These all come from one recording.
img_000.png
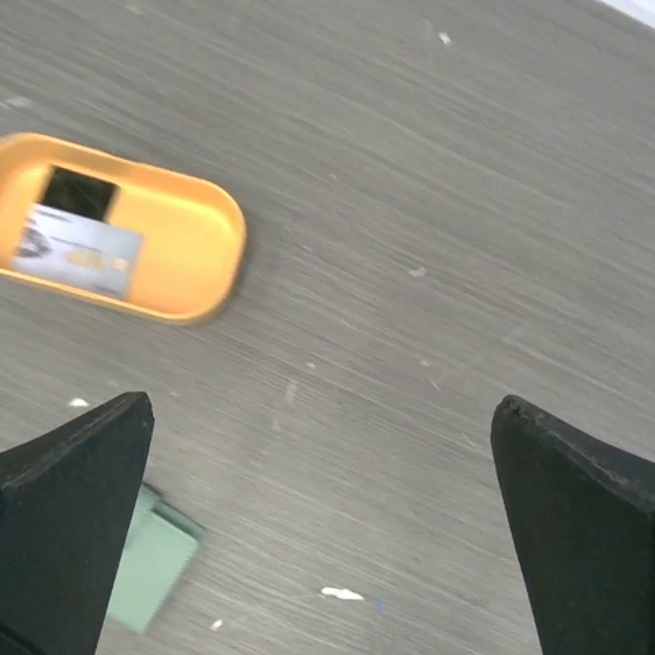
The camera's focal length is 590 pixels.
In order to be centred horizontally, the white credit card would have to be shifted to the right.
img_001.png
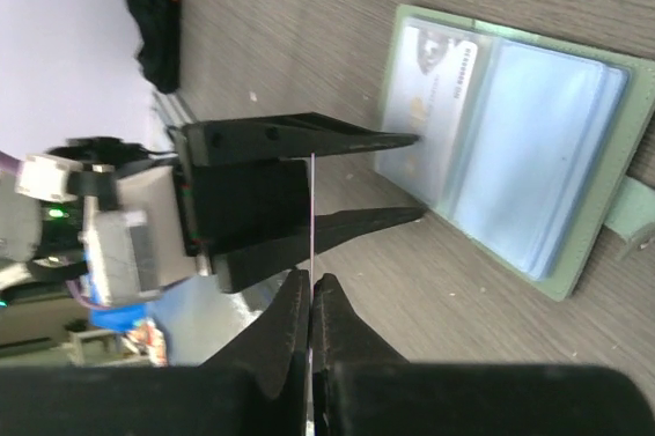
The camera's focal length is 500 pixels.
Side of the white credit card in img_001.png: right.
